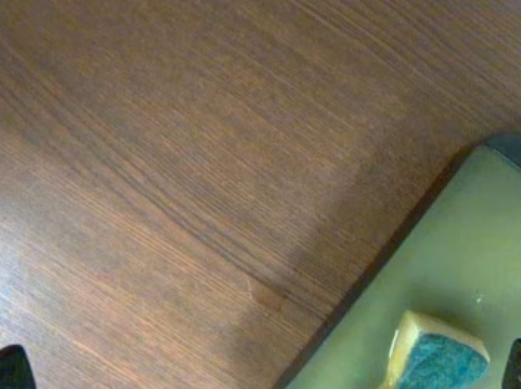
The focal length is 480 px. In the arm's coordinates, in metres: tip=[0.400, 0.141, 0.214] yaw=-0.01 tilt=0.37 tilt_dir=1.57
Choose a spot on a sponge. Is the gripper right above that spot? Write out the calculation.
Sponge: pixel (437, 366)
Spot straight below the gripper: (274, 220)
Gap right in the image ~ 0.102 m
Gap up in the image ~ -0.086 m
Image right, in the arm's axes = (cos(yaw), sin(yaw)) = (cos(-0.01), sin(-0.01)) = (1.000, -0.010)
Image up, in the arm's axes = (-sin(yaw), cos(yaw)) = (0.010, 1.000)
Move = gap right * image right + gap up * image up = 0.102 * (1.000, -0.010) + (-0.086) * (0.010, 1.000) = (0.101, -0.087) m
Goal = tip + move = (0.400, 0.141) + (0.101, -0.087) = (0.501, 0.054) m
Length of the move = sqrt(0.101**2 + (-0.087)**2) = 0.133 m
Lined up (within 0.02 m)? 0.133 >= 0.02, so no
